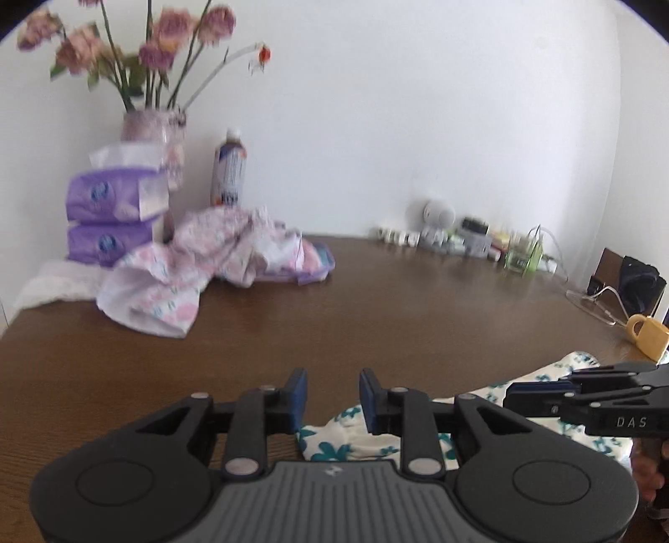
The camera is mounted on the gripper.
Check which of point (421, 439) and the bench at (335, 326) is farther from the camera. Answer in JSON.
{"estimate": "bench at (335, 326)"}
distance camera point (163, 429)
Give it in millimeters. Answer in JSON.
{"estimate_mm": 72}
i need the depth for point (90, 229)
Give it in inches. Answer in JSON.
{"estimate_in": 12.4}
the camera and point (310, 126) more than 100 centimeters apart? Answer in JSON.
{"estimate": false}
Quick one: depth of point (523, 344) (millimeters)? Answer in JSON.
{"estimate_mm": 390}
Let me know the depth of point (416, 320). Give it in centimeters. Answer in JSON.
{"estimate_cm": 40.3}
